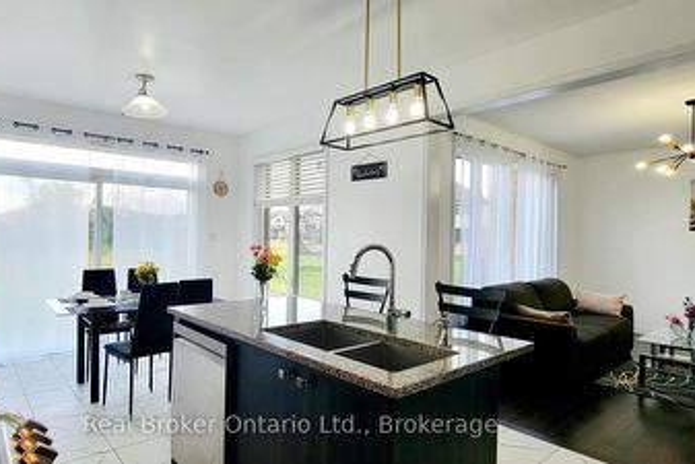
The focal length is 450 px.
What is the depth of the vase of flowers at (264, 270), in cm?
271.0
